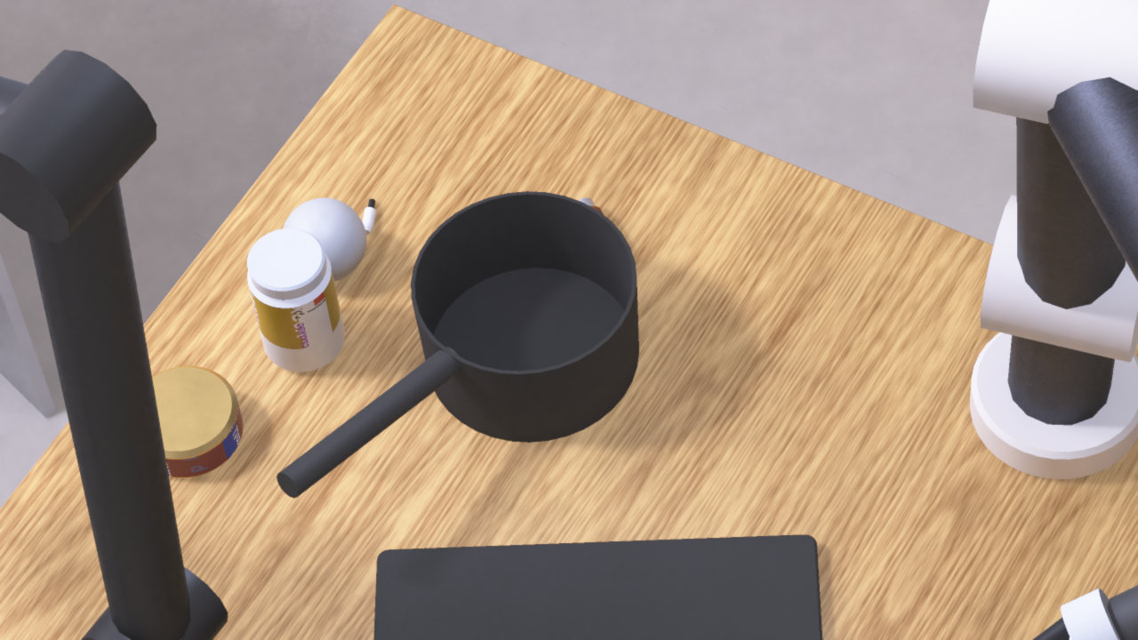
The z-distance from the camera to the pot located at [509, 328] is 241 centimetres.
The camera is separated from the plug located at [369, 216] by 248 centimetres.
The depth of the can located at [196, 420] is 235 centimetres.
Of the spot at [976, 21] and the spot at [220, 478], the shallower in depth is the spot at [220, 478].
